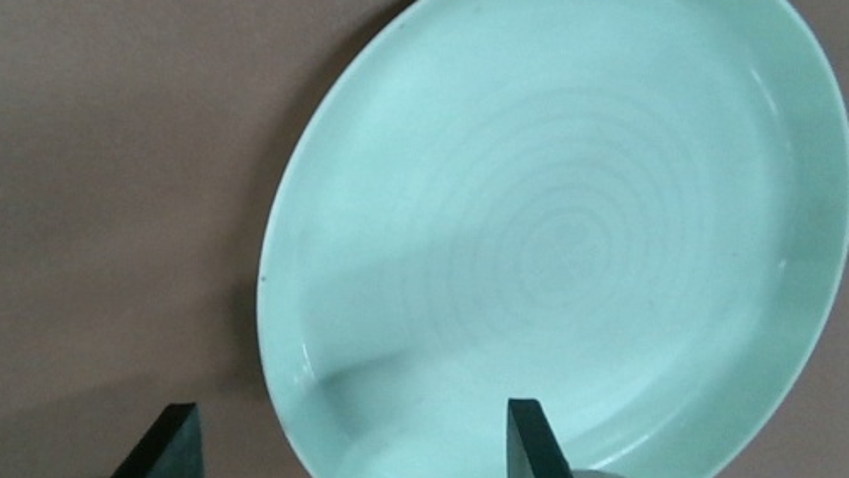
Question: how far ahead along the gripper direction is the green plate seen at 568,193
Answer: 33 millimeters

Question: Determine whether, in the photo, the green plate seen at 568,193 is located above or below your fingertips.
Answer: above

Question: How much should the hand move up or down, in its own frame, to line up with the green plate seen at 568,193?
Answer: up: 55 millimeters

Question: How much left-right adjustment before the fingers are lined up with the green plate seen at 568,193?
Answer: right: 60 millimeters

